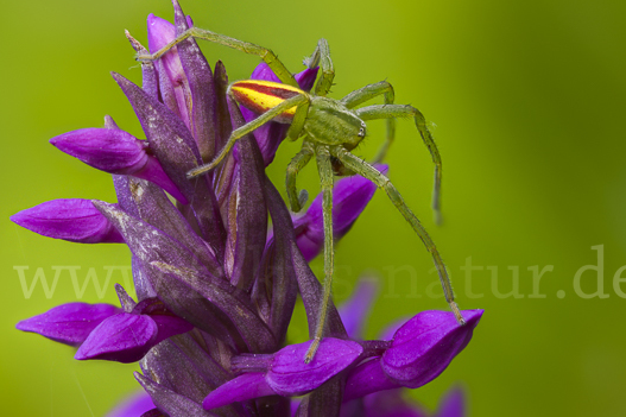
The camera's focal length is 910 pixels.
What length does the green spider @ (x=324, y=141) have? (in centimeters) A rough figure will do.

3 cm

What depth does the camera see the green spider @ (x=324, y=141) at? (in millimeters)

71 mm

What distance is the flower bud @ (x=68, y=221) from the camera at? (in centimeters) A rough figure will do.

6 cm

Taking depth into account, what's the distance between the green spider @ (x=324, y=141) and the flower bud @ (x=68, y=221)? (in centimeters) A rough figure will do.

2 cm

